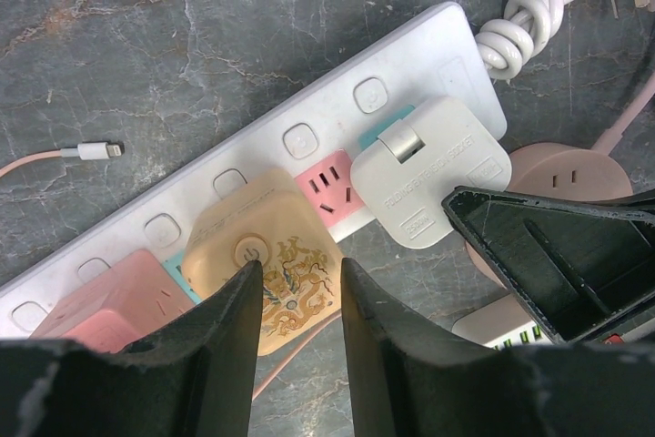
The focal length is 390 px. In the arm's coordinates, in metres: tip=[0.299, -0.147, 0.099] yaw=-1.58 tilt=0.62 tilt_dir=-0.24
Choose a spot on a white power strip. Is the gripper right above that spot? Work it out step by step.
White power strip: pixel (422, 64)
Going straight down, the gripper lands at: (297, 263)
Gap right in the image ≈ 0.072 m
Gap up in the image ≈ 0.079 m
Image right, in the arm's axes = (cos(yaw), sin(yaw)) = (cos(-1.58), sin(-1.58)) = (-0.009, -1.000)
Image up, in the arm's axes = (-sin(yaw), cos(yaw)) = (1.000, -0.009)
Move = gap right × image right + gap up × image up = 0.072 × (-0.009, -1.000) + 0.079 × (1.000, -0.009) = (0.078, -0.073) m
Target = tip + move = (0.299, -0.147) + (0.078, -0.073) = (0.377, -0.220) m
Length of the move = √(0.078² + (-0.073)²) = 0.107 m
Lined up (within 0.02 m)? 0.107 ≥ 0.02, so no
